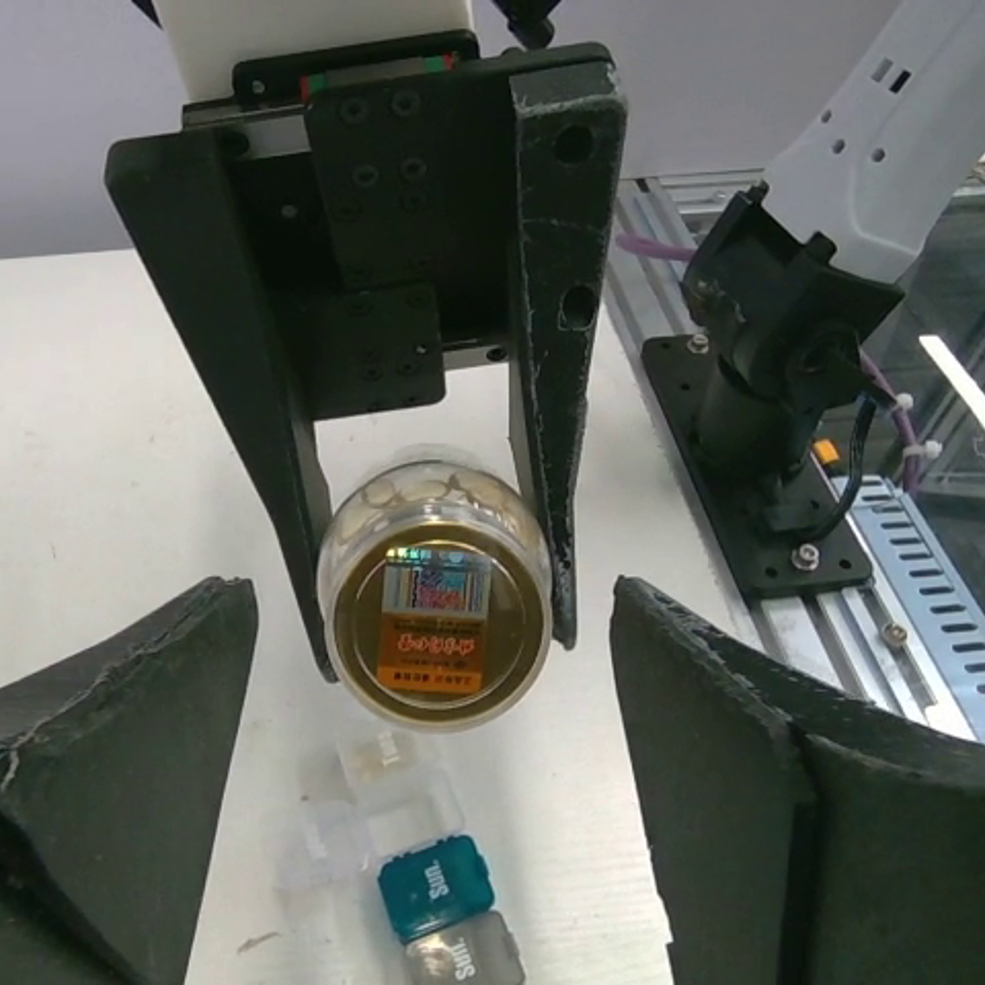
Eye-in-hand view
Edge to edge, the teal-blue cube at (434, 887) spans 2.8 cm.
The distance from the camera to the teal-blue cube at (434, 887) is 29.9 cm.
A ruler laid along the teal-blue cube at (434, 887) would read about 4.0 cm.
